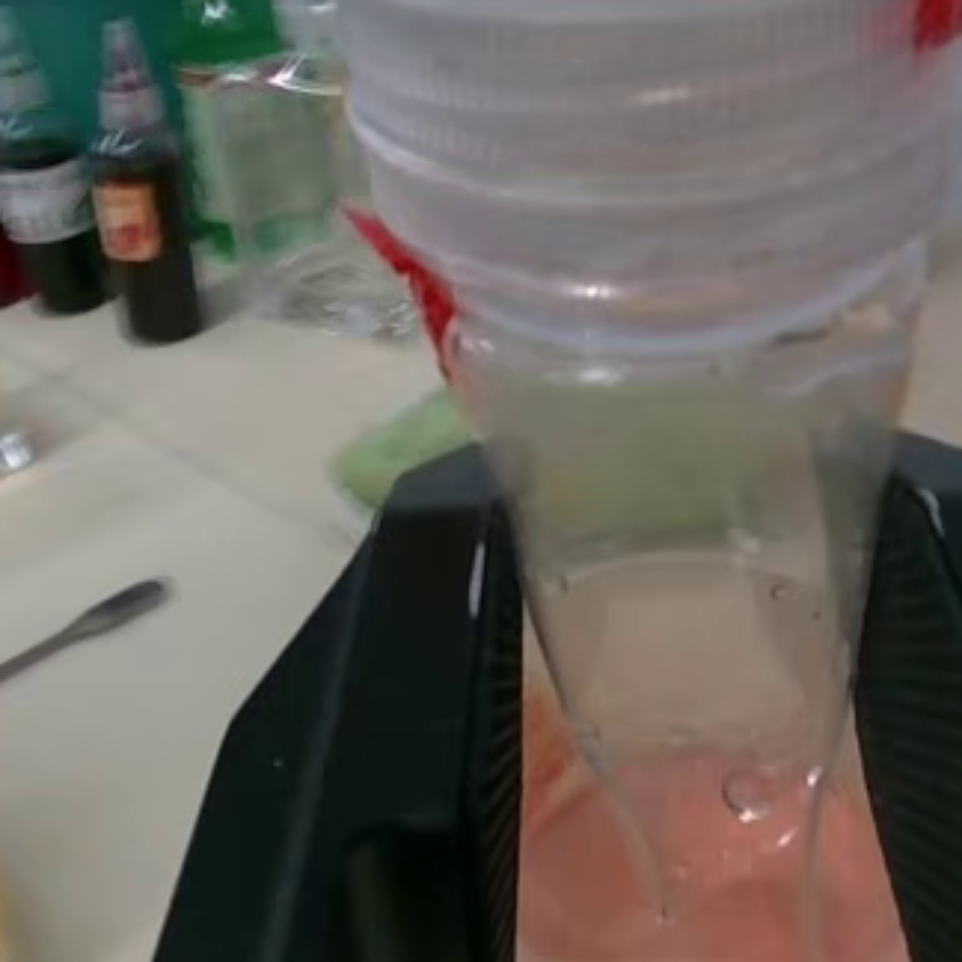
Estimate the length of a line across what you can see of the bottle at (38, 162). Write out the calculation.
True span ≈ 13.8 cm
Edges: (17, 24), (61, 314)
Span in pixels = √((61 - 17)² + (314 - 24)²) = 293 px
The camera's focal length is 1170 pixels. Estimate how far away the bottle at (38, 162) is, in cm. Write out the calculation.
Distance = focal length · true span / span in pixels = 1170 · 13.8 / 293 = 55.1 cm
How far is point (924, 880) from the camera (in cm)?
7.2
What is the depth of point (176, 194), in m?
0.53
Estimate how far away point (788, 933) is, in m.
0.10
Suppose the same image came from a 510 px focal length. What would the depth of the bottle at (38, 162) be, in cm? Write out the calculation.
Distance = focal length · true span / span in pixels = 510 · 13.8 / 293 = 24.0 cm
